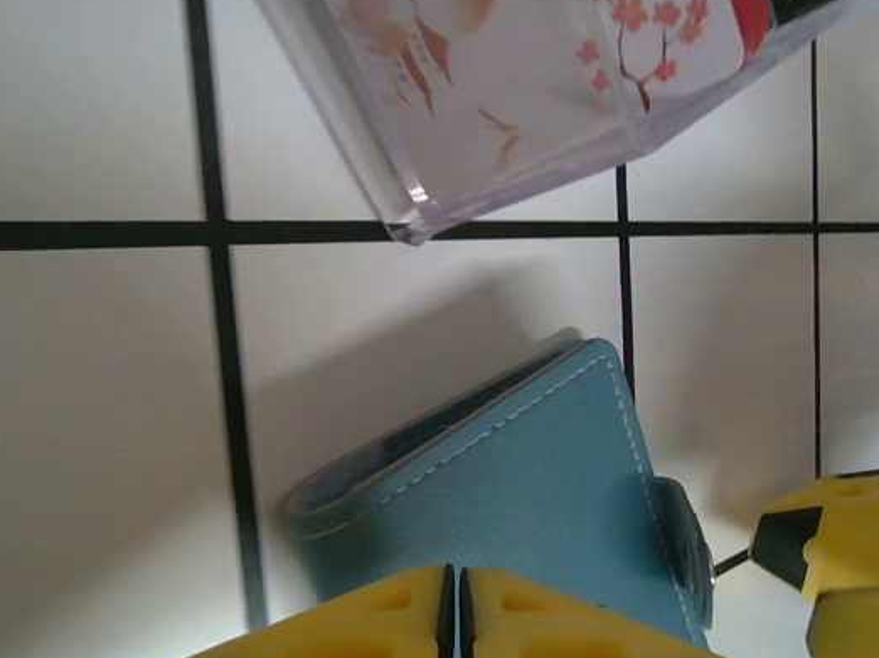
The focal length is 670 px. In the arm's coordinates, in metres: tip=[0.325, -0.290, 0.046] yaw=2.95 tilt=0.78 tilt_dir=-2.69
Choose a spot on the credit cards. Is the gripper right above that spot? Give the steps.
Credit cards: pixel (553, 15)
Spot straight below the gripper: (380, 560)
Error right in the picture ≈ 0.015 m
Error up in the picture ≈ 0.084 m
Picture right, in the arm's axes = (cos(yaw), sin(yaw)) = (cos(2.95), sin(2.95)) = (-0.982, 0.190)
Picture up, in the arm's axes = (-sin(yaw), cos(yaw)) = (-0.190, -0.982)
Move = error right × picture right + error up × picture up = 0.015 × (-0.982, 0.190) + 0.084 × (-0.190, -0.982) = (-0.031, -0.080) m
Target = tip + move = (0.325, -0.290) + (-0.031, -0.080) = (0.294, -0.370) m
Distance to move = √((-0.031)² + (-0.080)²) = 0.086 m
Lined up (within 0.02 m)? 0.086 ≥ 0.02, so no
